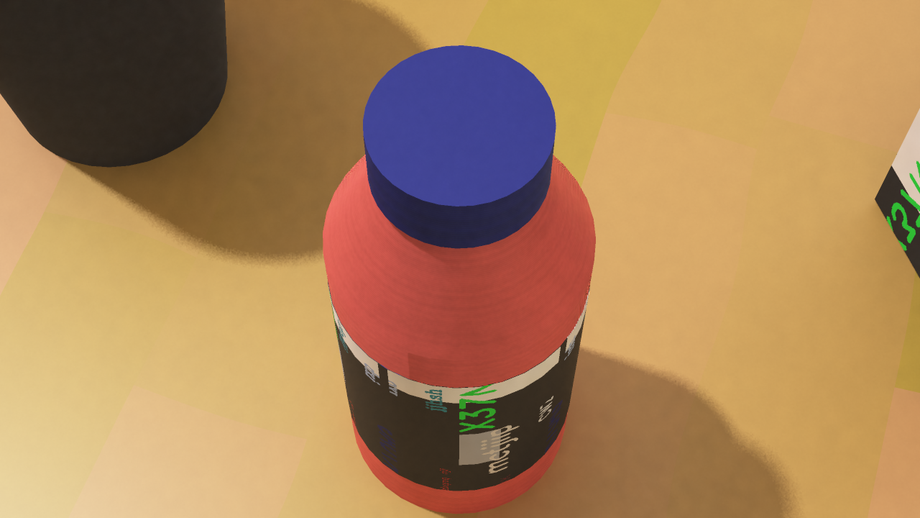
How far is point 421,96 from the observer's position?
223 mm

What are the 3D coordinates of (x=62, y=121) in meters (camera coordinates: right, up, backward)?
(-0.093, 0.032, -0.331)

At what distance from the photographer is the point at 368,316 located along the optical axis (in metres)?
0.241

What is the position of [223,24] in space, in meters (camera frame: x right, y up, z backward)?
(-0.057, 0.057, -0.343)

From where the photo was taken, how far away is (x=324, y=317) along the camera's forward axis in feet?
1.094

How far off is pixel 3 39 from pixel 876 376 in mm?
207

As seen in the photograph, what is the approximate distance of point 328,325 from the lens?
0.332 m

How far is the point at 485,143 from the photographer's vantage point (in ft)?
0.718

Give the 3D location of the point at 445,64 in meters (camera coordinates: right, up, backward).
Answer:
(-0.002, 0.031, -0.226)

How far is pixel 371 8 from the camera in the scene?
377mm

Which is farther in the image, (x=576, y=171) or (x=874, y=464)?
(x=576, y=171)

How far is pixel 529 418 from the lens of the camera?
0.896 ft

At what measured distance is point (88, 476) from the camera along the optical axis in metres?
0.314

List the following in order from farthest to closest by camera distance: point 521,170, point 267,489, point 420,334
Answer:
point 267,489
point 420,334
point 521,170

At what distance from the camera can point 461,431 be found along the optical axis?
268 millimetres

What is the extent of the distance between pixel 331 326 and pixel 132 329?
46 millimetres

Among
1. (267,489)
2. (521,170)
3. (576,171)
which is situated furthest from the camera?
(576,171)

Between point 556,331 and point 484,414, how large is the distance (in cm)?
2.6

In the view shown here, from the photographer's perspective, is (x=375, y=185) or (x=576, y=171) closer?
(x=375, y=185)

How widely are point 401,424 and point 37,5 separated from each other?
11.1 centimetres

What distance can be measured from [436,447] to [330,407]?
0.172ft

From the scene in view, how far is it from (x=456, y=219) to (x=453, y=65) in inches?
1.04

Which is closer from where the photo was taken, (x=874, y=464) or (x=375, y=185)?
(x=375, y=185)
